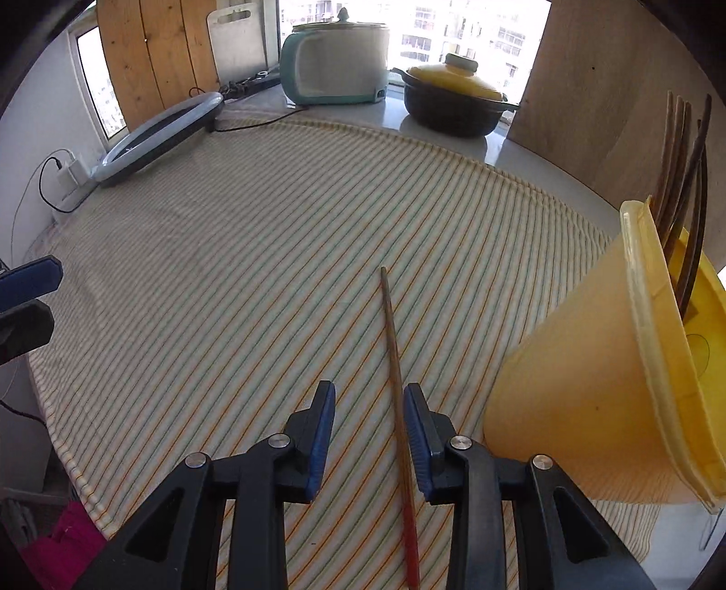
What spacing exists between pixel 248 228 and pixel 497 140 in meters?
0.395

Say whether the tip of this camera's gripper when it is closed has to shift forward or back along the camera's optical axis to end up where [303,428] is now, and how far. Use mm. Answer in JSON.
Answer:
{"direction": "back", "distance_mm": 42}

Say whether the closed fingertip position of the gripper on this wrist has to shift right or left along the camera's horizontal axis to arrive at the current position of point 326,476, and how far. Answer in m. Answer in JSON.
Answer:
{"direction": "left", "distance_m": 0.024}

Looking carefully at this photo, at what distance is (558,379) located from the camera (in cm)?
8.8

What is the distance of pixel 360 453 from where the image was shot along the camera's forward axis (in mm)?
148

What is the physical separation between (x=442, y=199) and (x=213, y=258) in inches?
8.49

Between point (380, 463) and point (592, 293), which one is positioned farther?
point (380, 463)

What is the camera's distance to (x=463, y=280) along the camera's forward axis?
0.207 metres

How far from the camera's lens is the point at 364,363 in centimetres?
17.3

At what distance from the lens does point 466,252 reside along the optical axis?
8.64 inches

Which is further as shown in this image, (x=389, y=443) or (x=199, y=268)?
(x=199, y=268)

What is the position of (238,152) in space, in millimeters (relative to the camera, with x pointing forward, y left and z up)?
(278, 157, 202)

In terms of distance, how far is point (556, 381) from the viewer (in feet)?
0.292

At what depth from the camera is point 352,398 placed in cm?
16.3

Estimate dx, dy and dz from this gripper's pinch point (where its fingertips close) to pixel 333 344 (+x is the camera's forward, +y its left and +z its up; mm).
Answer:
(48, 21, 18)

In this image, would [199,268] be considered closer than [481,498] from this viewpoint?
No

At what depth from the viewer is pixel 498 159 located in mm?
314

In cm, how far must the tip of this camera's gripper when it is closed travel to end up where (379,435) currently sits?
4.2

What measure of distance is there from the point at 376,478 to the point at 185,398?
13.2 centimetres

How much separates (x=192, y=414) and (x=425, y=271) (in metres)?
0.196

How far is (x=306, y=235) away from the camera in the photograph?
218 mm

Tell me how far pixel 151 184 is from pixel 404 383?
1.228 ft

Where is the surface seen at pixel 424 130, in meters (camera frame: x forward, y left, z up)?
(0.331, -0.084, 0.264)

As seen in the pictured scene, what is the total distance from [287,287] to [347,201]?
0.101 m

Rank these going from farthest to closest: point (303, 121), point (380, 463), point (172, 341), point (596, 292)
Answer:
point (303, 121), point (172, 341), point (380, 463), point (596, 292)

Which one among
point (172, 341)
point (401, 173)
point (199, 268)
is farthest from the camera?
point (401, 173)

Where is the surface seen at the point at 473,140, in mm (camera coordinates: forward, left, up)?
(334, -161, 262)
